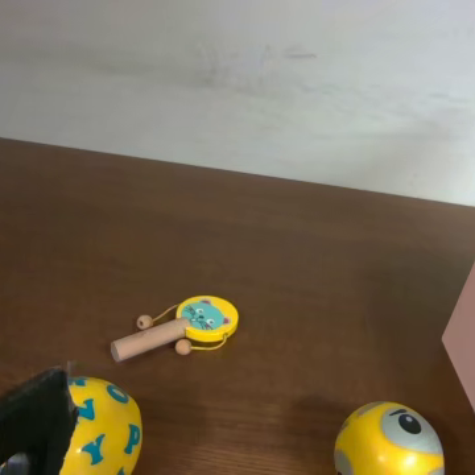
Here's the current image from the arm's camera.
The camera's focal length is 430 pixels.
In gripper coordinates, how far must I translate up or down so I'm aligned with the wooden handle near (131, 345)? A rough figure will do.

13 cm down

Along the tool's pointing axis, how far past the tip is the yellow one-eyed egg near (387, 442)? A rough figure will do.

8 cm

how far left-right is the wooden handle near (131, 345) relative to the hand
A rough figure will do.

11 cm to the left

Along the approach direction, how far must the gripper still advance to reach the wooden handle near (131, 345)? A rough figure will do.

17 cm

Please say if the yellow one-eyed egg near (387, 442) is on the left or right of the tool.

right

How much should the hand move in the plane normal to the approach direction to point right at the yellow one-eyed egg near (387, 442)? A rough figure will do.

5 cm to the right and 12 cm down

